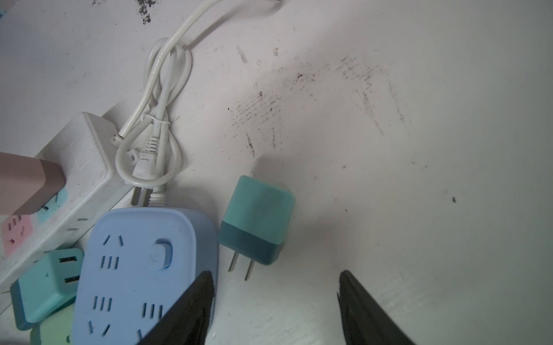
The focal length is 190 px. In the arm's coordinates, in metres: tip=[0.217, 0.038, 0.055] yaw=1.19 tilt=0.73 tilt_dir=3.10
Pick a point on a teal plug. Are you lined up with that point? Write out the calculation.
Teal plug: at (257, 220)
Spot straight below the gripper: (292, 259)
Error right in the image ≈ -0.017 m
Error up in the image ≈ 0.026 m
Image right, in the arm's axes = (cos(yaw), sin(yaw)) = (cos(1.19), sin(1.19)) = (0.372, 0.928)
Image up, in the arm's axes = (-sin(yaw), cos(yaw)) = (-0.928, 0.372)
Move = error right * image right + error up * image up = -0.017 * (0.372, 0.928) + 0.026 * (-0.928, 0.372) = (-0.030, -0.006) m
Target = tip + move = (0.217, 0.038) + (-0.030, -0.006) = (0.187, 0.032) m
Distance to move = sqrt((-0.030)^2 + (-0.006)^2) = 0.031 m
Lined up (within 0.02 m)? 0.031 >= 0.02, so no
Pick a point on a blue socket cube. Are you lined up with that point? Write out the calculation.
Blue socket cube: at (143, 269)
Spot straight below the gripper: (292, 259)
Error right in the image ≈ -0.096 m
Error up in the image ≈ -0.004 m
Image right, in the arm's axes = (cos(yaw), sin(yaw)) = (cos(1.19), sin(1.19)) = (0.372, 0.928)
Image up, in the arm's axes = (-sin(yaw), cos(yaw)) = (-0.928, 0.372)
Move = error right * image right + error up * image up = -0.096 * (0.372, 0.928) + (-0.004) * (-0.928, 0.372) = (-0.032, -0.091) m
Target = tip + move = (0.217, 0.038) + (-0.032, -0.091) = (0.185, -0.053) m
Distance to move = sqrt((-0.032)^2 + (-0.091)^2) = 0.096 m
Lined up (within 0.02 m)? 0.096 >= 0.02, so no
